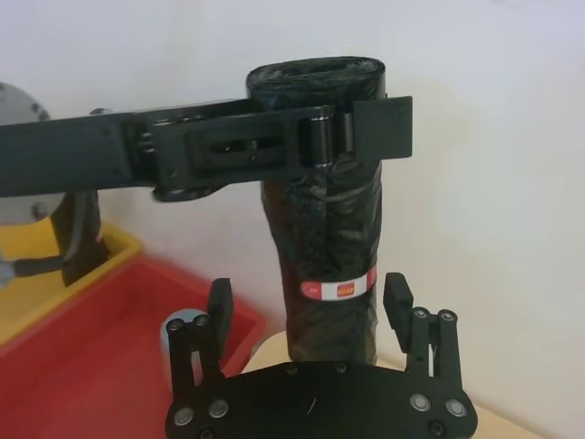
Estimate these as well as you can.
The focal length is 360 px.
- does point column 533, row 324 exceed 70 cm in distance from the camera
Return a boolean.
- False
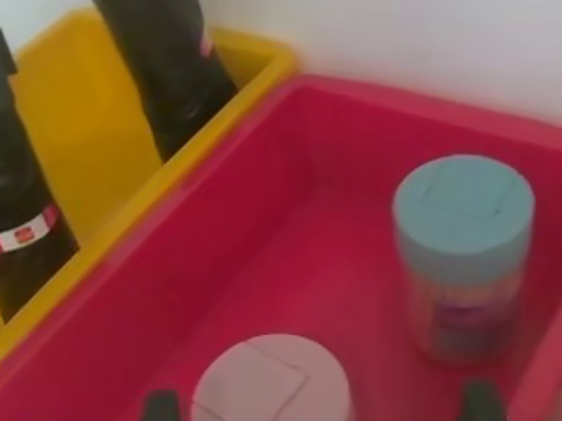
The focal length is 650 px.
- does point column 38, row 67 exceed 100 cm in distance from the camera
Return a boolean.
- False
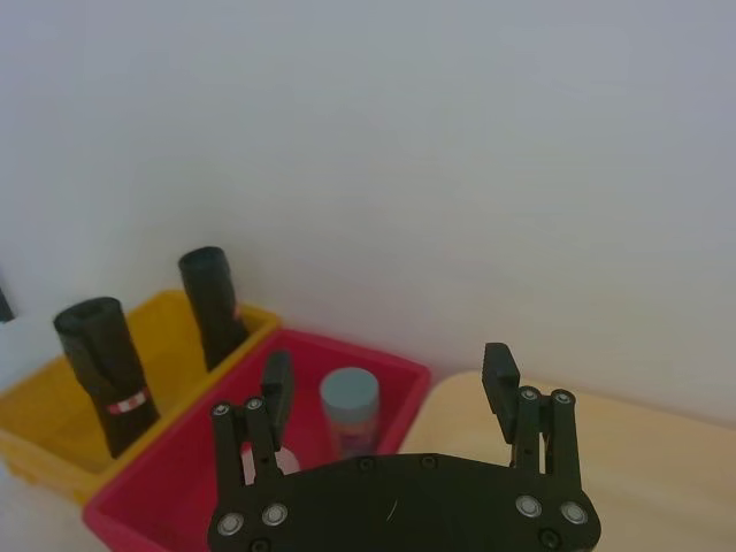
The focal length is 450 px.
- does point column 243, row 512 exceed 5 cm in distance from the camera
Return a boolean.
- True
